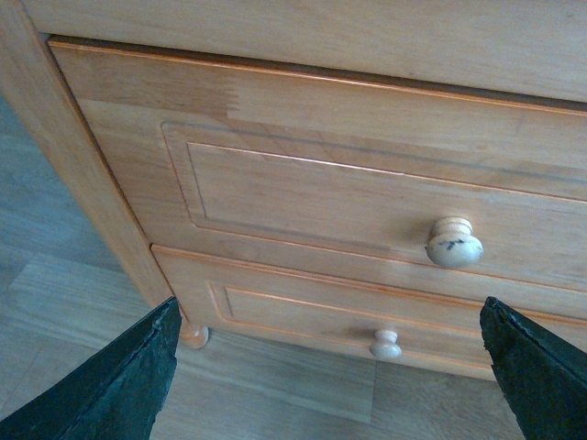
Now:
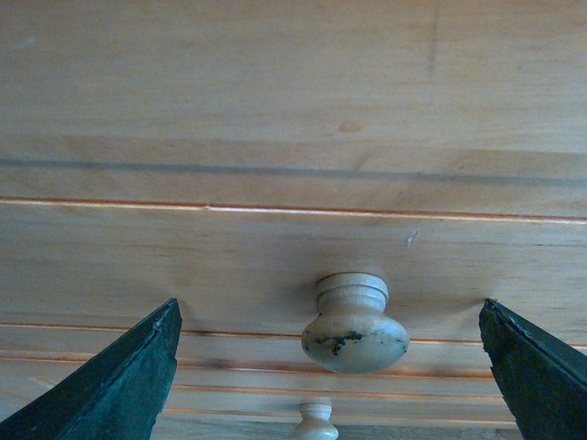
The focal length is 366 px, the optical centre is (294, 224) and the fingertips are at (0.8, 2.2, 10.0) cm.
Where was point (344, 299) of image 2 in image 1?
[450, 228]
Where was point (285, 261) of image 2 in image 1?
[426, 206]
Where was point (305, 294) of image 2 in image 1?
[426, 228]
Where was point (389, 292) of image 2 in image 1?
[471, 232]
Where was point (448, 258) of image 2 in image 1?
[507, 214]
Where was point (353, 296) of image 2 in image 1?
[456, 227]
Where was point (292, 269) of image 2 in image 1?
[427, 212]
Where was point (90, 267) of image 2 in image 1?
[323, 199]
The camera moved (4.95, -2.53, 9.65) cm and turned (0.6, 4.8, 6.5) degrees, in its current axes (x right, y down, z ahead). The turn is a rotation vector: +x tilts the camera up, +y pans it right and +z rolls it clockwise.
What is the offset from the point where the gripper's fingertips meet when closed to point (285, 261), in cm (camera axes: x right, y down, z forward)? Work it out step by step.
Same point in image 1: (426, 206)
Lens distortion: small
With the camera's turn undone = (426, 206) rotated by (-0.6, -4.8, -6.5) degrees = (390, 198)
Disparity in x = 390 − 285 = 105 px
Pixels from centre = 390 − 294 = 96 px
Depth = (focal length × move right − pixels from centre × move ahead) / disparity = (366 × 4.95 − 96 × 9.65) / 105 = (1811.7 − 926.4) / 105 = 885.3 / 105 = 8.4 cm
Right of the camera = (x − centre x) × depth / focal length = (285 − 294) × 8.4 / 366 = -0.2 cm
Down from the camera = (y − centre y) × depth / focal length = (261 − 224) × 8.4 / 366 = 0.8 cm
From the fingertips = (right, down, depth) − fingertips = (-0.2, 0.8, 8.4) − (0.8, 2.2, 10.0) = (-1.0, -1.4, -1.6) cm
Is that point where the fingertips would close? no
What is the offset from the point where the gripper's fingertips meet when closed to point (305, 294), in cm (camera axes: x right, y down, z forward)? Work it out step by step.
Same point in image 1: (426, 228)
Lens distortion: small
With the camera's turn undone = (426, 228) rotated by (-0.6, -4.8, -6.5) degrees = (392, 219)
Disparity in x = 392 − 305 = 87 px
Pixels from centre = 392 − 294 = 98 px
Depth = (focal length × move right − pixels from centre × move ahead) / disparity = (366 × 4.95 − 98 × 9.65) / 87 = (1811.7 − 945.7) / 87 = 866 / 87 = 10.0 cm
Right of the camera = (x − centre x) × depth / focal length = (305 − 294) × 10.0 / 366 = 0.3 cm
Down from the camera = (y − centre y) × depth / focal length = (294 − 224) × 10.0 / 366 = 1.9 cm
From the fingertips = (right, down, depth) − fingertips = (0.3, 1.9, 10.0) − (0.8, 2.2, 10.0) = (-0.5, -0.3, 0.0) cm
Is that point where the fingertips would close? yes
